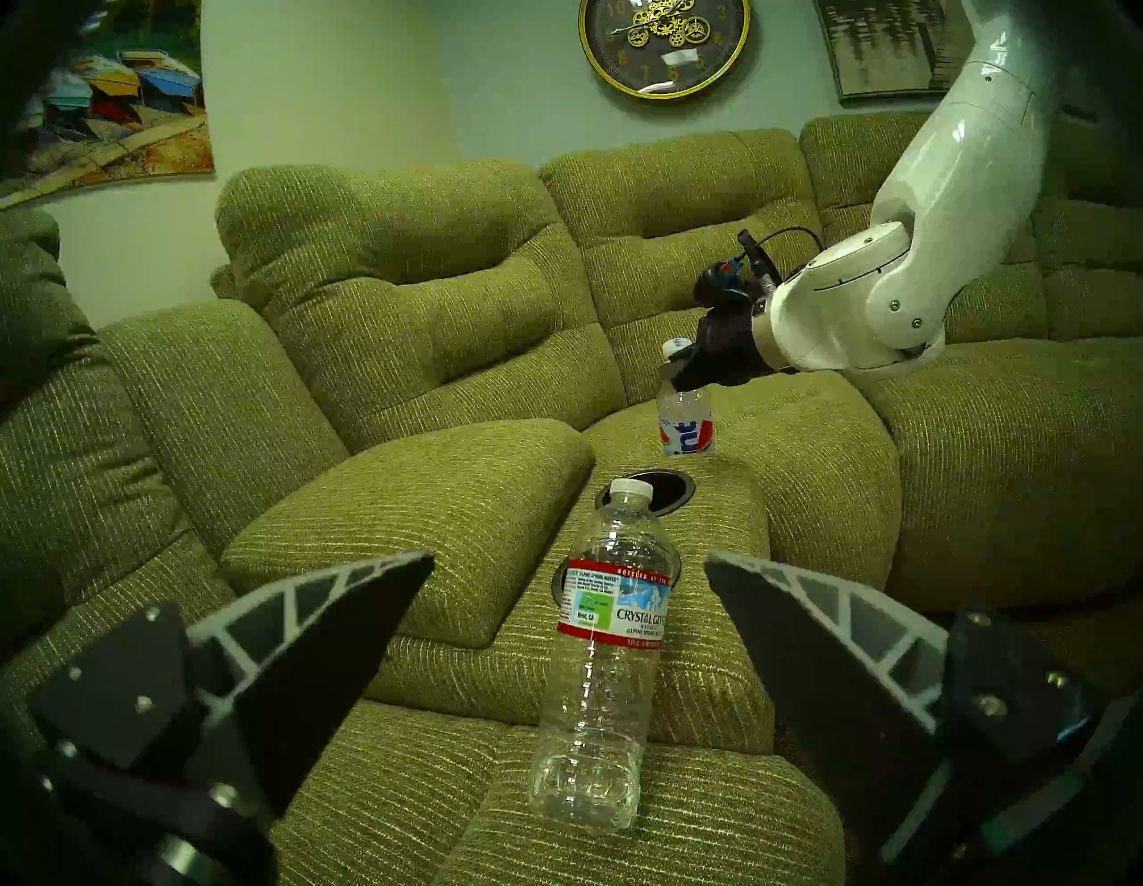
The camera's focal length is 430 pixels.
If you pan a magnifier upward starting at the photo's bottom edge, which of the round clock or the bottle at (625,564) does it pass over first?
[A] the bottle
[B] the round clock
[A] the bottle
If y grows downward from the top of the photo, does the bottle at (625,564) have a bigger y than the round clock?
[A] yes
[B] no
[A] yes
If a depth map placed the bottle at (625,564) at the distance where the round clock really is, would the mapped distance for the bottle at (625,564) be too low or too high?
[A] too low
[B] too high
[B] too high
